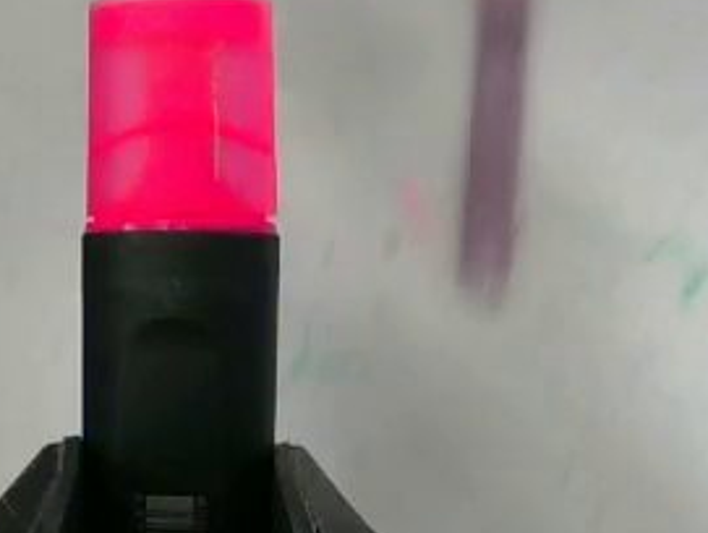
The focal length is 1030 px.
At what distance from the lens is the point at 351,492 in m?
0.253

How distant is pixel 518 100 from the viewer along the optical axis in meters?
0.251

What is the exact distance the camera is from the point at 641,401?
245 mm

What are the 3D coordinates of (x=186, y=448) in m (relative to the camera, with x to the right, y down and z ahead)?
(-0.021, 0.023, 0.130)

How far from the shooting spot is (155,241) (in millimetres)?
126

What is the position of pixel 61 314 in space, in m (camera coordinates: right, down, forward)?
(-0.079, 0.013, 0.268)

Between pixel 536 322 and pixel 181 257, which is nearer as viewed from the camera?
pixel 181 257

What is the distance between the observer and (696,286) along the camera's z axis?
9.66 inches

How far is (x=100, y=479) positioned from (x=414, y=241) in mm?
137

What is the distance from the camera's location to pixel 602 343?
0.247 metres

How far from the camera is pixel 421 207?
256 mm

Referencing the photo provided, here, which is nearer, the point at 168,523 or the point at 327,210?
the point at 168,523

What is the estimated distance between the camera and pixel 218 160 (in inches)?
5.06

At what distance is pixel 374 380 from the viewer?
10.01 inches

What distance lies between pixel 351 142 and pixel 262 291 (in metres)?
0.134

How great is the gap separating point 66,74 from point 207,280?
16.8cm

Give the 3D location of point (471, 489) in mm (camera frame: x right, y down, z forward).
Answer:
(27, 53, 249)

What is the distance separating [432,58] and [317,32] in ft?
0.098

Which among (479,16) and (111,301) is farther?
(479,16)

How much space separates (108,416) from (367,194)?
13.8 cm
